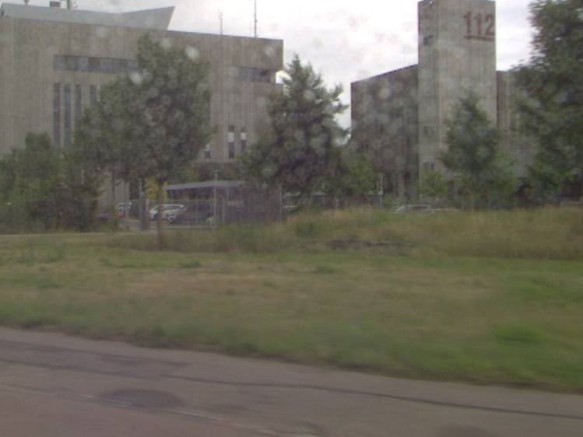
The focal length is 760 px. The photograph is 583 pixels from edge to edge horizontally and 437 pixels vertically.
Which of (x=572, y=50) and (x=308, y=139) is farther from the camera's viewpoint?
(x=308, y=139)

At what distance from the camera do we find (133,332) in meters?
7.73

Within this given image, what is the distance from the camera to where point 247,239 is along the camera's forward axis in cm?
2327

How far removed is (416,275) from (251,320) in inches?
289

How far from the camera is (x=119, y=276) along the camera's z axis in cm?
1456

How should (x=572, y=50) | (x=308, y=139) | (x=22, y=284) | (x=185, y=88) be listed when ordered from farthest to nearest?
(x=308, y=139) > (x=185, y=88) > (x=572, y=50) > (x=22, y=284)

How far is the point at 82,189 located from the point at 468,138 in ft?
75.7

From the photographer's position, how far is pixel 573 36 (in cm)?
2002

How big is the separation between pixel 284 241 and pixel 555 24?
9134 mm

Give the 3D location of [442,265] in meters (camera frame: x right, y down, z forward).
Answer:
(3.51, 1.06, 18.76)

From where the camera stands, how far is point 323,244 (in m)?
22.7

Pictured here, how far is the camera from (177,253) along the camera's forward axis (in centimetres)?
2336

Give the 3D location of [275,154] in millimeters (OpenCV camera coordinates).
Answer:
(-905, -3229, 40294)

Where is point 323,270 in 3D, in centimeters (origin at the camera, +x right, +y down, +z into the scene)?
(61, 102, 1585)

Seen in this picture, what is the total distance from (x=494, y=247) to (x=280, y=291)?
11082mm

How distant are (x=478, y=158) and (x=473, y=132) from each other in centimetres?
146

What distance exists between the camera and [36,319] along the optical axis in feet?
27.5

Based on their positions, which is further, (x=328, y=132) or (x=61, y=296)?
(x=328, y=132)

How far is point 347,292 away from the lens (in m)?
12.3

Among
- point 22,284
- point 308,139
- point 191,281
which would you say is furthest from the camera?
point 308,139

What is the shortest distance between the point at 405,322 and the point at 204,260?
36.0ft

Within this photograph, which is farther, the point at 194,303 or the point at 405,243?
the point at 405,243

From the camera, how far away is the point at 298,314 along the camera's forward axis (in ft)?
31.1
